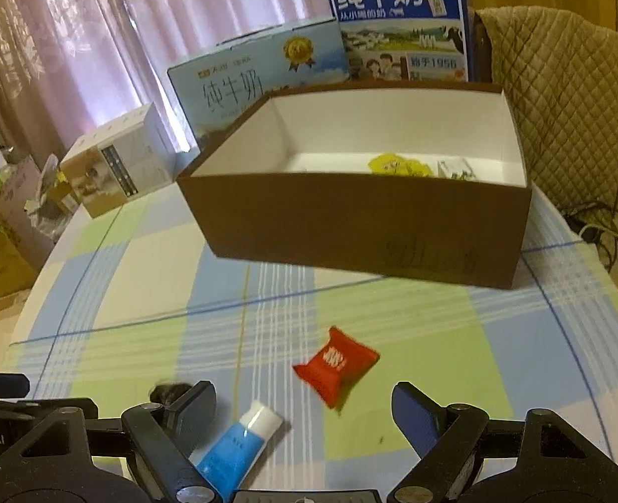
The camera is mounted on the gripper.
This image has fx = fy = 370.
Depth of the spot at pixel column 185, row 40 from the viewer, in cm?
125.4 centimeters

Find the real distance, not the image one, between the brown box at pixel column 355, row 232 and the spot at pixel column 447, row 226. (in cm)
8.5 centimeters

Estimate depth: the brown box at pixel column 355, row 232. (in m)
0.340 meters

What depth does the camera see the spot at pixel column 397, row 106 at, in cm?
47.5 centimeters

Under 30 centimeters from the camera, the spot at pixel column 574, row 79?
no

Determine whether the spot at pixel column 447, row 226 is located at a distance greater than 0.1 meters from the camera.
yes

